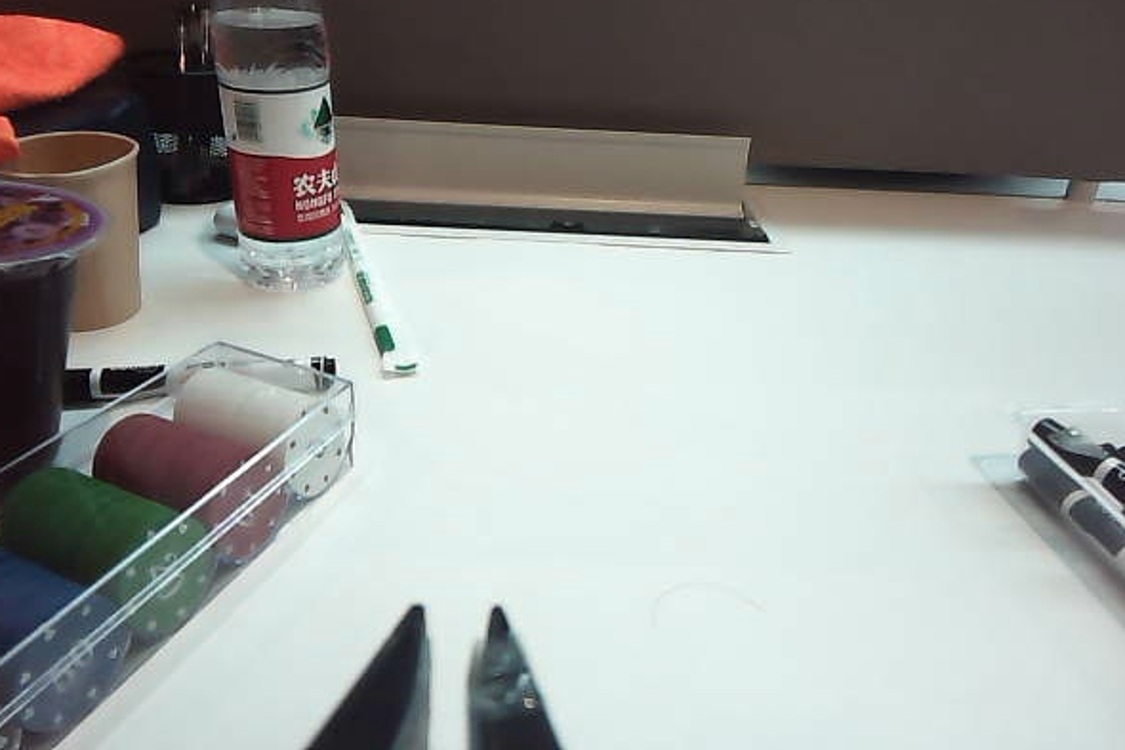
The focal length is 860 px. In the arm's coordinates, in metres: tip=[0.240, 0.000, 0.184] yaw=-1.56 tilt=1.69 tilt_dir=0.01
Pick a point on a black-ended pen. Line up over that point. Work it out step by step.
Black-ended pen: at (124, 380)
Spot straight below the gripper: below the image
Offset right in the image ≈ -0.186 m
Offset up in the image ≈ 0.294 m
Image right, in the arm's axes = (cos(yaw), sin(yaw)) = (cos(-1.56), sin(-1.56)) = (0.011, -1.000)
Image up, in the arm's axes = (-sin(yaw), cos(yaw)) = (1.000, 0.011)
Move = offset right · image right + offset up · image up = -0.186 · (0.011, -1.000) + 0.294 · (1.000, 0.011) = (0.292, 0.189) m
New position = tip + move = (0.240, 0.000) + (0.292, 0.189) = (0.532, 0.189) m
Length of the move = √(0.292² + 0.189²) = 0.348 m
Already lined up (within 0.02 m)? 0.348 ≥ 0.02, so no
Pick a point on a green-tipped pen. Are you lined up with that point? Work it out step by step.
Green-tipped pen: at (368, 294)
Spot straight below the gripper: below the image
Offset right in the image ≈ -0.093 m
Offset up in the image ≈ 0.410 m
Image right, in the arm's axes = (cos(yaw), sin(yaw)) = (cos(-1.56), sin(-1.56)) = (0.011, -1.000)
Image up, in the arm's axes = (-sin(yaw), cos(yaw)) = (1.000, 0.011)
Move = offset right · image right + offset up · image up = -0.093 · (0.011, -1.000) + 0.410 · (1.000, 0.011) = (0.409, 0.098) m
New position = tip + move = (0.240, 0.000) + (0.409, 0.098) = (0.649, 0.098) m
Length of the move = √(0.409² + 0.098²) = 0.421 m
Lined up (within 0.02 m)? 0.421 ≥ 0.02, so no
